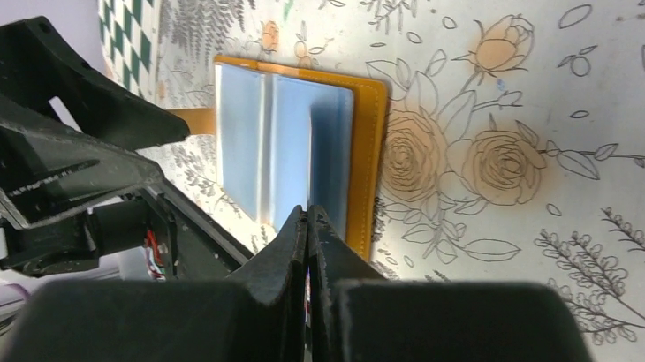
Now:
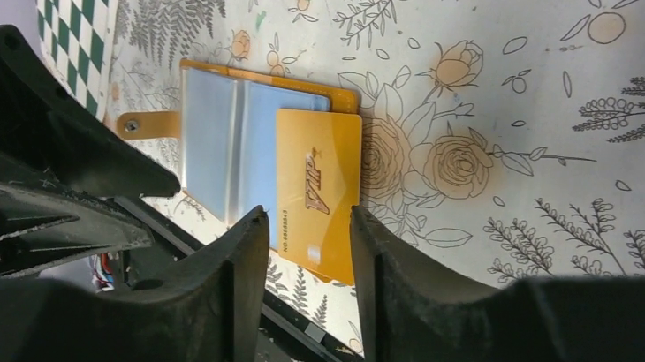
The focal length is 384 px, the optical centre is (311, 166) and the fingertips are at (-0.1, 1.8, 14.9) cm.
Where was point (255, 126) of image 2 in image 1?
[283, 123]
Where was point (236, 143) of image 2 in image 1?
[266, 140]
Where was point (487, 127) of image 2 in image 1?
[538, 120]
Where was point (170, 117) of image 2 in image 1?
[206, 114]
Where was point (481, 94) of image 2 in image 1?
[532, 80]
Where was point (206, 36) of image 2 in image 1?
[237, 30]
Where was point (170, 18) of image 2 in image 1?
[206, 14]
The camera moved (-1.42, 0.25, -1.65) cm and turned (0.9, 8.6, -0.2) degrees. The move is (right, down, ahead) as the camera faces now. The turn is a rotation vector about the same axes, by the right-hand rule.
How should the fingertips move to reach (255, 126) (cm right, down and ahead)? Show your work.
Match in image 1: (283, 123)
Lens distortion: small
Without the rotation = (283, 123) rotated by (-0.9, -8.6, 0.2) degrees = (224, 128)
Disparity in x = 224 - 255 = -31 px
Pixels from centre = 224 - 311 = -87 px
Depth = (focal length * move right - pixels from centre * move ahead) / disparity = (384 * (-1.42) - (-87) * (-1.65)) / (-31) = (-545.28 - 143.55) / (-31) = -688.83 / (-31) = 22.2 cm
Right of the camera = (x - centre x) * depth / focal length = (255 - 311) * 22.2 / 384 = -3.2 cm
Down from the camera = (y - centre y) * depth / focal length = (126 - 166) * 22.2 / 384 = -2.3 cm
Offset = (right, down, depth) - fingertips = (-3.2, -2.3, 22.2) - (-0.1, 1.8, 14.9) = (-3.1, -4.1, 7.3) cm
Would the fingertips close on that exact spot? no
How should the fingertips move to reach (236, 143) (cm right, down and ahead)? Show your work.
Match in image 1: (266, 140)
Lens distortion: small
Without the rotation = (266, 140) rotated by (-0.9, -8.6, 0.2) degrees = (206, 145)
Disparity in x = 206 - 236 = -30 px
Pixels from centre = 206 - 311 = -105 px
Depth = (focal length * move right - pixels from centre * move ahead) / disparity = (384 * (-1.42) - (-105) * (-1.65)) / (-30) = (-545.28 - 173.25) / (-30) = -718.53 / (-30) = 24.0 cm
Right of the camera = (x - centre x) * depth / focal length = (236 - 311) * 24.0 / 384 = -4.7 cm
Down from the camera = (y - centre y) * depth / focal length = (143 - 166) * 24.0 / 384 = -1.4 cm
Offset = (right, down, depth) - fingertips = (-4.7, -1.4, 24.0) - (-0.1, 1.8, 14.9) = (-4.6, -3.2, 9.1) cm
Would the fingertips close on that exact spot? no
